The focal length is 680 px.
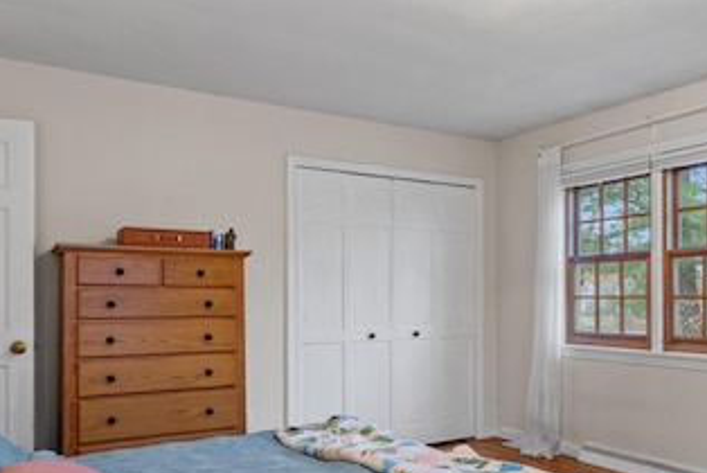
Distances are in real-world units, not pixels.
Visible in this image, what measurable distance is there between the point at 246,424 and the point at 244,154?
1.73m

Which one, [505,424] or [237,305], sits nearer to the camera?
[237,305]

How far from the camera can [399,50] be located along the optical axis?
3.62 meters

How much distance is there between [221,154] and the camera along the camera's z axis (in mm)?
4595

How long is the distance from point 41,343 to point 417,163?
2733 mm

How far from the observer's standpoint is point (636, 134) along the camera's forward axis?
4.27 metres

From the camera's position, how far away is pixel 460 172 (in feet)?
17.8

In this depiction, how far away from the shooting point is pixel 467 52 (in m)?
3.59

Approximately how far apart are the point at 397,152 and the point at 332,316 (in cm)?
133

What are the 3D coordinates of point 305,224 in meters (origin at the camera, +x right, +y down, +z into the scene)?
(-0.30, -0.07, 4.81)

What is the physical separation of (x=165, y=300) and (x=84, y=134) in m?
1.18

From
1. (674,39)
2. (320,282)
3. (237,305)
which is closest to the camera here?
(674,39)

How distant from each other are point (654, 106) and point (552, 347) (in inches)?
71.2

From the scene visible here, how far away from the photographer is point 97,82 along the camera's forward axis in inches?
170

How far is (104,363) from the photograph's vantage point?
3.57 m

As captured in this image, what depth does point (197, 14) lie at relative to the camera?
3337 mm

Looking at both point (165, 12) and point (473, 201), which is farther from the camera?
point (473, 201)

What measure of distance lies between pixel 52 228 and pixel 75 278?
0.69 meters

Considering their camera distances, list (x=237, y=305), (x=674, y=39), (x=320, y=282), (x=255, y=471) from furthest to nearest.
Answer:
(x=320, y=282)
(x=237, y=305)
(x=674, y=39)
(x=255, y=471)

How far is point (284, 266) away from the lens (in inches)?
186

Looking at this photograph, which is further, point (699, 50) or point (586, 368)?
point (586, 368)

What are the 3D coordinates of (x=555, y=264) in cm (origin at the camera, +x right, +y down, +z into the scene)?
(147, 20, 476)

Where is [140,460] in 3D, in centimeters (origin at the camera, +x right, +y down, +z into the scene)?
(-73, 80, 252)
